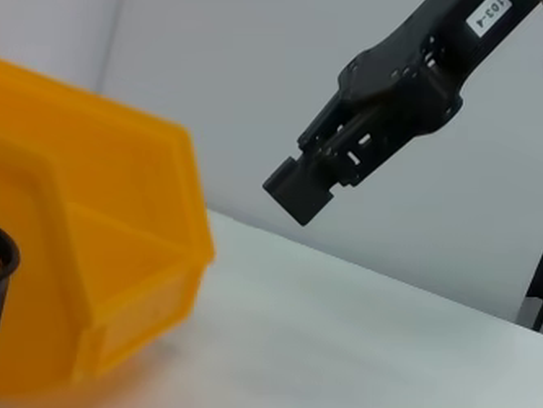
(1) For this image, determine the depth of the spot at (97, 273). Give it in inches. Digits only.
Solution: 21.1
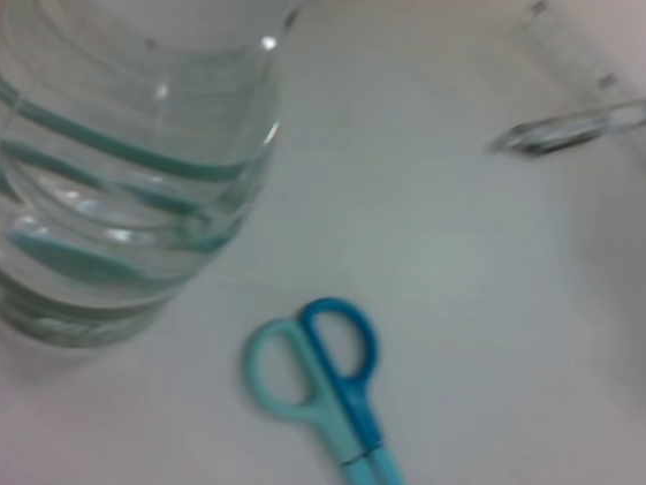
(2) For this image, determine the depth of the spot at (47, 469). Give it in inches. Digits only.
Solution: 8.2
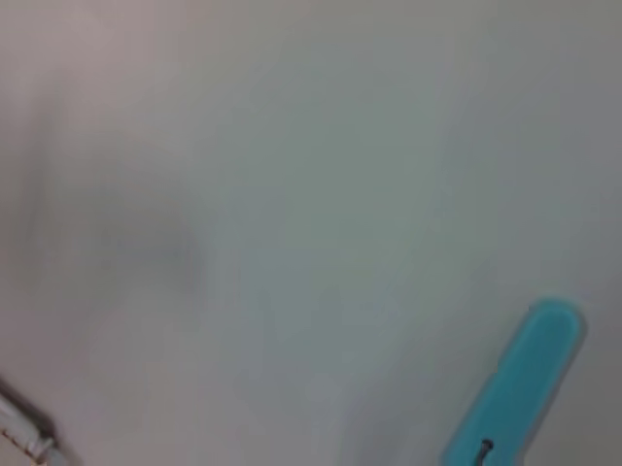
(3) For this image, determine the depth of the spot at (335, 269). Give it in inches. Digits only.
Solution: 7.9
